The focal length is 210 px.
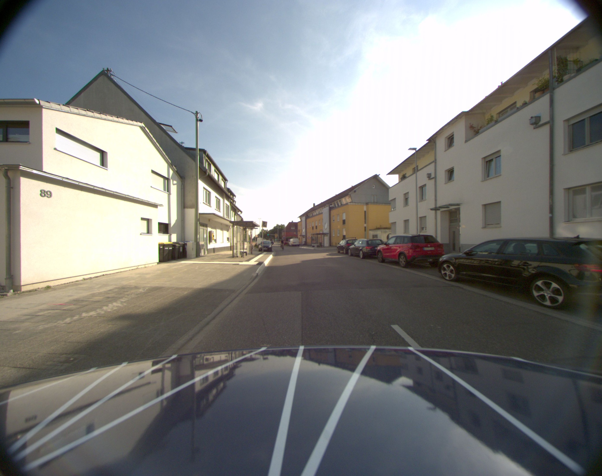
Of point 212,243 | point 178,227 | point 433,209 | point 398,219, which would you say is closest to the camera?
point 178,227

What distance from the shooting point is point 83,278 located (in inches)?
275

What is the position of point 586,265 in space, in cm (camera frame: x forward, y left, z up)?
(376, -506, -45)

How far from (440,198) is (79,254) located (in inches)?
803

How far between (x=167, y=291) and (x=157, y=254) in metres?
5.60

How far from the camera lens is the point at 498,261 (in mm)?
5263

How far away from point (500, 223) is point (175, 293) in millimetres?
15547

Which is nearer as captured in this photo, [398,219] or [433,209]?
[433,209]

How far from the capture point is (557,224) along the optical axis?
8701mm

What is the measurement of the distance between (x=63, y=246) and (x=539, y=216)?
17968 millimetres

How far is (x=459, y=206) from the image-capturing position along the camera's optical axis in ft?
46.4

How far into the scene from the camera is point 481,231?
12.5 metres

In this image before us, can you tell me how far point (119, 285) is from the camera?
6903 millimetres

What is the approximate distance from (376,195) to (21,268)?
1556 inches

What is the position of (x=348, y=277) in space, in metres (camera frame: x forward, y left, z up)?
(8.46, -1.84, -1.47)

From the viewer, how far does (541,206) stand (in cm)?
926

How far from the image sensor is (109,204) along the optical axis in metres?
7.98

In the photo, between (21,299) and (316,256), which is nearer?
(21,299)

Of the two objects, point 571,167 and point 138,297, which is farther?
point 571,167

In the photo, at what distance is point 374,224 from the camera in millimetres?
36823

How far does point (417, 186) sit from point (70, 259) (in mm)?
20221

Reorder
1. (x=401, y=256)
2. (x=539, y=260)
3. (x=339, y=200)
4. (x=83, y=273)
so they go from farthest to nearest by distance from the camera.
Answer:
1. (x=339, y=200)
2. (x=401, y=256)
3. (x=83, y=273)
4. (x=539, y=260)

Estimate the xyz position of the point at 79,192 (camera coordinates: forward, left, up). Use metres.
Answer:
(6.88, 7.23, 1.57)
